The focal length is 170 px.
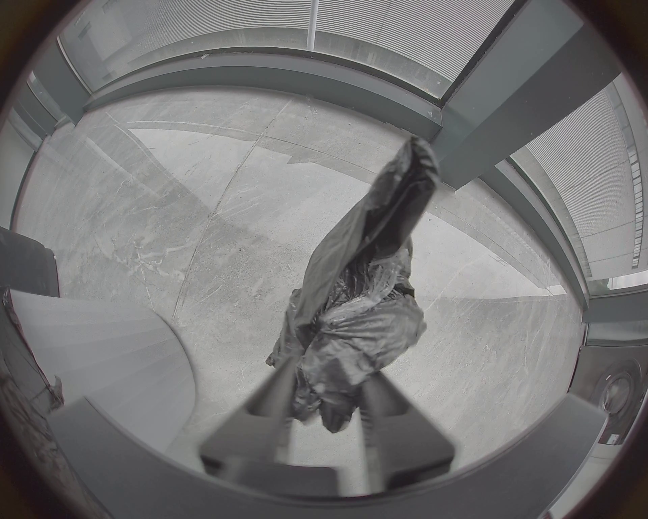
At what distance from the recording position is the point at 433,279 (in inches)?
8.53

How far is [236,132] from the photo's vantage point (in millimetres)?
215

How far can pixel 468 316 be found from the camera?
21.7 cm

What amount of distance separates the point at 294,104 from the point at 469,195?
0.35 m

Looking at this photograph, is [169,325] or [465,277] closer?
[169,325]

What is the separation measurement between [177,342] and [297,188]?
246 millimetres

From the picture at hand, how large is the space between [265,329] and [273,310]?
2.5 cm

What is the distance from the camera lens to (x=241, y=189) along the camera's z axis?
0.20 metres

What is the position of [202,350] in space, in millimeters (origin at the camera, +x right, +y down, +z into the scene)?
(-147, 109, 171)

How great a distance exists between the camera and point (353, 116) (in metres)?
0.24

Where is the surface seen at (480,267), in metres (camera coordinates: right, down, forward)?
(0.261, 0.011, 0.231)

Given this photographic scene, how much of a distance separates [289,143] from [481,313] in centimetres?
39.9

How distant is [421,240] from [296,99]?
1.022 feet

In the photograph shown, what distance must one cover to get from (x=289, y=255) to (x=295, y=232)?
0.091 ft

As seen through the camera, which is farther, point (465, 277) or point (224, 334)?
point (465, 277)

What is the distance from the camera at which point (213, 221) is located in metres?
0.19

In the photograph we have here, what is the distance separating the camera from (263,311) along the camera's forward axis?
7.36 inches

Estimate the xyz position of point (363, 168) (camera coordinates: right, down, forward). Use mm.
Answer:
(56, -130, 227)

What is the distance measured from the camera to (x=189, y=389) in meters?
0.15

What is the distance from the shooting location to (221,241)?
0.19 m

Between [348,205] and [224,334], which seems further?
[348,205]
